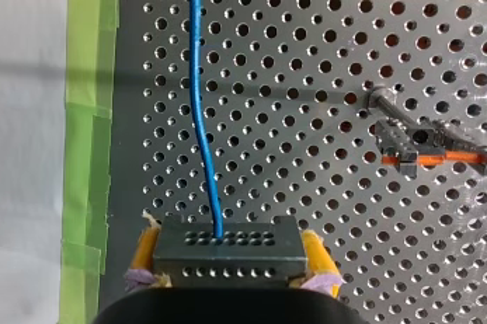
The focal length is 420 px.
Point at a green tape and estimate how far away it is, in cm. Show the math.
Pixel: (84, 140)
Edges: (65, 167), (109, 168)
Span in pixels = √((109 - 65)² + (168 - 167)²) = 44 px
Physical span ≈ 3.9 cm
Depth = focal length · physical span / span in pixels = 420 · 3.9 / 44 = 37.2 cm
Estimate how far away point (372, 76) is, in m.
0.291
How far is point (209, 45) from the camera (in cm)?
30.6
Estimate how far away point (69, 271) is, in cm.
39.5
